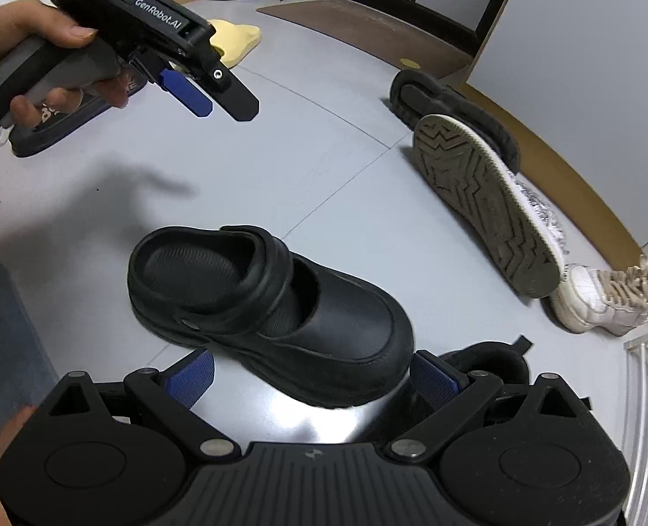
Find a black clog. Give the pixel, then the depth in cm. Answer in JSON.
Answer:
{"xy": [270, 304], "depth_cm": 20.3}

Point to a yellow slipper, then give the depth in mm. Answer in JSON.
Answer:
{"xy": [235, 42], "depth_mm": 501}

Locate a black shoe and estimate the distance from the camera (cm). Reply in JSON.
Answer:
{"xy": [449, 108], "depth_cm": 44.6}

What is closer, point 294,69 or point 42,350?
point 42,350

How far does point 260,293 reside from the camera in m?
0.20

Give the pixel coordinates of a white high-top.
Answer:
(607, 300)

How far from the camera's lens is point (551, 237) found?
32.8 cm

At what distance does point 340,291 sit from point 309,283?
0.080 ft

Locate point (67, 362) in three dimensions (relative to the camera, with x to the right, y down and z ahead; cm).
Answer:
(-24.5, 9.3, 22.7)

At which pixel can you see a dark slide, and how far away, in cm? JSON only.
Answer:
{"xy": [56, 121], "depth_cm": 34.0}

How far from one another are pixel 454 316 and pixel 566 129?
412 mm

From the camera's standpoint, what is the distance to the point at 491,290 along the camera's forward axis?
0.38m

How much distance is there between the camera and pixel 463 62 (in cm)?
81.9

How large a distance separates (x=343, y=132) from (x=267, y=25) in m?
0.51

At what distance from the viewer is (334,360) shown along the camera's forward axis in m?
0.22

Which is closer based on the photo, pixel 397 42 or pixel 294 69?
pixel 294 69

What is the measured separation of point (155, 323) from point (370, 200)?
0.946ft

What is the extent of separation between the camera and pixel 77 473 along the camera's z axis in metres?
0.04

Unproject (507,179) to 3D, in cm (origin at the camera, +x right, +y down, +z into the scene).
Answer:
(22.3, -10.4, 34.1)

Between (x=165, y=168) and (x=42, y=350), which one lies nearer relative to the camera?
(x=42, y=350)

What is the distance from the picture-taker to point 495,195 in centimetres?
35.6

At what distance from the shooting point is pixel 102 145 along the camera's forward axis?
0.37 metres

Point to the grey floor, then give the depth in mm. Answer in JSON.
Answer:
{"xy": [318, 164], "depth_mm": 419}
